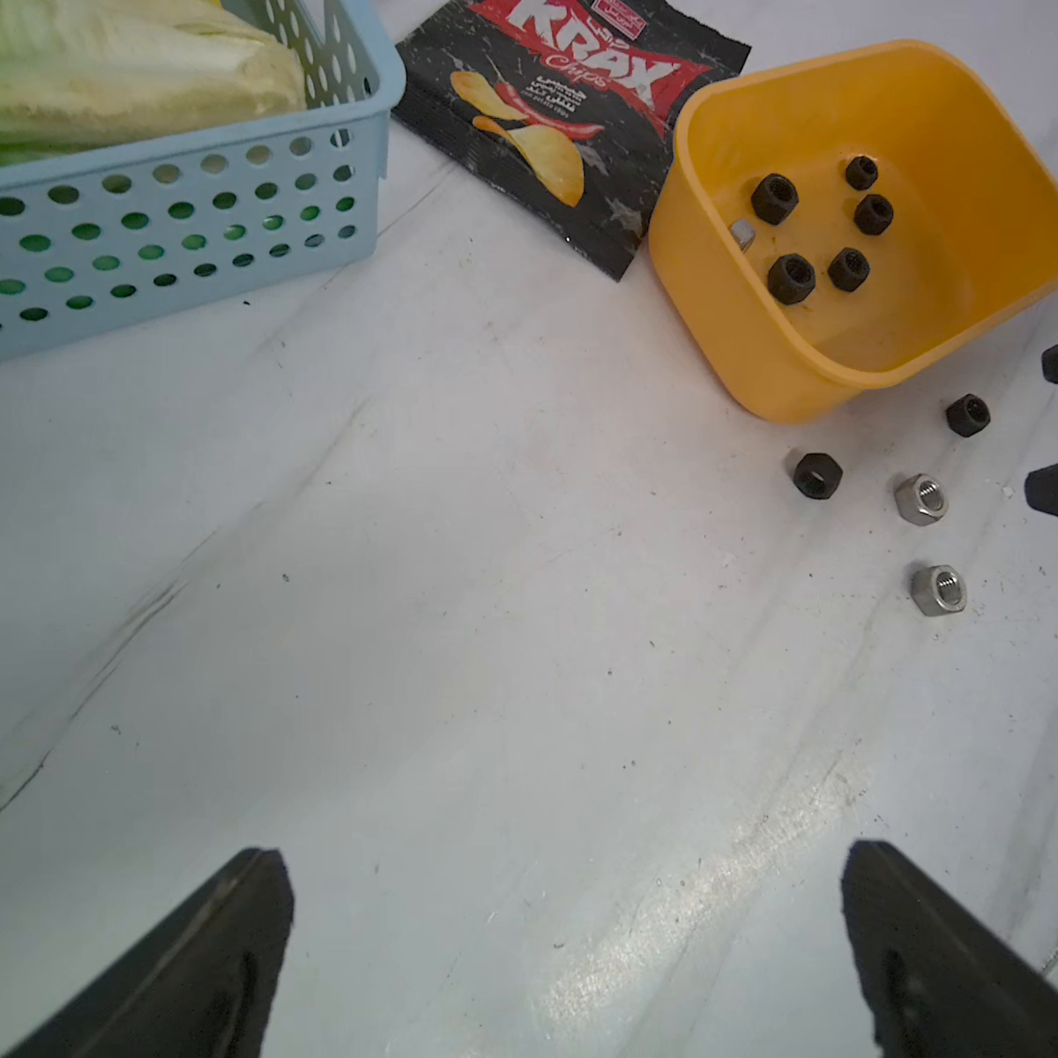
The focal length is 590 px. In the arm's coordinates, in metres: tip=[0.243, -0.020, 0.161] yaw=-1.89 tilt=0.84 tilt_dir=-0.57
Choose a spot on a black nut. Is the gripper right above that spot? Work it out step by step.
Black nut: at (793, 273)
Going straight down, the gripper lands at: (439, 799)
Error right in the picture ≈ 0.186 m
Error up in the picture ≈ 0.259 m
Picture right, in the arm's axes = (cos(yaw), sin(yaw)) = (cos(-1.89), sin(-1.89)) = (-0.314, -0.949)
Picture up, in the arm's axes = (-sin(yaw), cos(yaw)) = (0.949, -0.314)
Move = error right · picture right + error up · picture up = 0.186 · (-0.314, -0.949) + 0.259 · (0.949, -0.314) = (0.187, -0.258) m
Goal = tip + move = (0.243, -0.020) + (0.187, -0.258) = (0.430, -0.278) m
Distance to move = √(0.187² + (-0.258)²) = 0.319 m
Lined up (within 0.02 m)? 0.319 ≥ 0.02, so no
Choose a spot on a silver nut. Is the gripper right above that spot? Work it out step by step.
Silver nut: at (940, 592)
Going straight down, the gripper lands at: (439, 799)
Error right in the picture ≈ 0.268 m
Error up in the picture ≈ 0.093 m
Picture right, in the arm's axes = (cos(yaw), sin(yaw)) = (cos(-1.89), sin(-1.89)) = (-0.314, -0.949)
Picture up, in the arm's axes = (-sin(yaw), cos(yaw)) = (0.949, -0.314)
Move = error right · picture right + error up · picture up = 0.268 · (-0.314, -0.949) + 0.093 · (0.949, -0.314) = (0.004, -0.284) m
Goal = tip + move = (0.243, -0.020) + (0.004, -0.284) = (0.247, -0.304) m
Distance to move = √(0.004² + (-0.284)²) = 0.284 m
Lined up (within 0.02 m)? 0.284 ≥ 0.02, so no
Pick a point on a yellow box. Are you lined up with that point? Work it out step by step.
Yellow box: at (981, 244)
Going straight down, the gripper lands at: (439, 799)
Error right in the picture ≈ 0.314 m
Error up in the picture ≈ 0.293 m
Picture right, in the arm's axes = (cos(yaw), sin(yaw)) = (cos(-1.89), sin(-1.89)) = (-0.314, -0.949)
Picture up, in the arm's axes = (-sin(yaw), cos(yaw)) = (0.949, -0.314)
Move = error right · picture right + error up · picture up = 0.314 · (-0.314, -0.949) + 0.293 · (0.949, -0.314) = (0.179, -0.390) m
Goal = tip + move = (0.243, -0.020) + (0.179, -0.390) = (0.422, -0.410) m
Distance to move = √(0.179² + (-0.390)²) = 0.429 m
Lined up (within 0.02 m)? 0.429 ≥ 0.02, so no
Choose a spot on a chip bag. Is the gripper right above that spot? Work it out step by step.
Chip bag: at (547, 90)
Going straight down, the gripper lands at: (439, 799)
Error right in the picture ≈ 0.039 m
Error up in the picture ≈ 0.344 m
Picture right, in the arm's axes = (cos(yaw), sin(yaw)) = (cos(-1.89), sin(-1.89)) = (-0.314, -0.949)
Picture up, in the arm's axes = (-sin(yaw), cos(yaw)) = (0.949, -0.314)
Move = error right · picture right + error up · picture up = 0.039 · (-0.314, -0.949) + 0.344 · (0.949, -0.314) = (0.314, -0.145) m
Goal = tip + move = (0.243, -0.020) + (0.314, -0.145) = (0.557, -0.165) m
Distance to move = √(0.314² + (-0.145)²) = 0.346 m
Lined up (within 0.02 m)? 0.346 ≥ 0.02, so no
